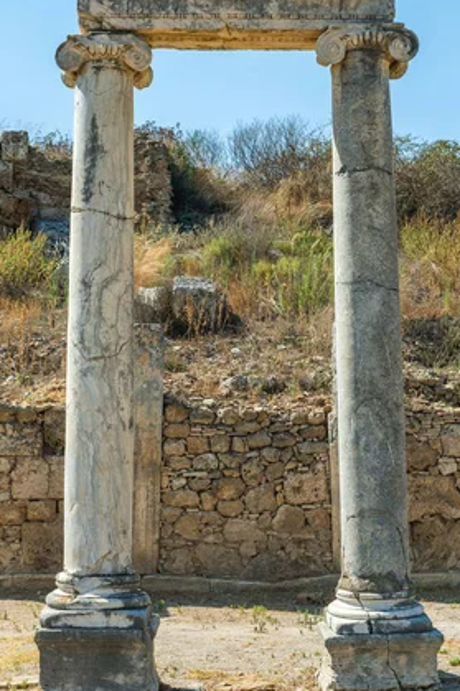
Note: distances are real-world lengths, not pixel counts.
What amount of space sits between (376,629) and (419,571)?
492cm

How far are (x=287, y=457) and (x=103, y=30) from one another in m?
5.66

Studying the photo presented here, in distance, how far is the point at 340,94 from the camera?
702 centimetres

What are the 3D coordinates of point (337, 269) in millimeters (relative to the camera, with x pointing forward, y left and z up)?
(6999, -722, 512)

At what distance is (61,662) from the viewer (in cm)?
645

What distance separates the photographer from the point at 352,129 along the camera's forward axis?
22.8 ft

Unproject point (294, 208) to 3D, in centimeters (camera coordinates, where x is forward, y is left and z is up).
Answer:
(1945, -121, 257)

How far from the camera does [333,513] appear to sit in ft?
36.6

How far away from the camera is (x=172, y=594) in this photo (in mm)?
10965

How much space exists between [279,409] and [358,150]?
5070 millimetres

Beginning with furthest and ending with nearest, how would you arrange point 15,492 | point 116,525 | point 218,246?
1. point 218,246
2. point 15,492
3. point 116,525

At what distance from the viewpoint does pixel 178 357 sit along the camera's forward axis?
12905mm

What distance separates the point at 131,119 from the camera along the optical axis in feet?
23.2

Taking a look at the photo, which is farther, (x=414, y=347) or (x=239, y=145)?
(x=239, y=145)

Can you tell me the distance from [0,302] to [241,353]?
13.2 feet

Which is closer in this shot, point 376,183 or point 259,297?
point 376,183

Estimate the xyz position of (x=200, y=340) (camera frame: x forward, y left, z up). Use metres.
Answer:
(13.58, 0.39, 0.07)

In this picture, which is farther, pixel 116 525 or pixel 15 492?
pixel 15 492

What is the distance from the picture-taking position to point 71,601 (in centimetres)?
653

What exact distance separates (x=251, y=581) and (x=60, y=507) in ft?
7.20

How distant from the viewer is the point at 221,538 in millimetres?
11203

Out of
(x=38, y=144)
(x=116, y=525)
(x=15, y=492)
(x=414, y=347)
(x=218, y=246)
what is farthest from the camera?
(x=38, y=144)

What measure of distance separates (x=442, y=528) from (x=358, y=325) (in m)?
5.23
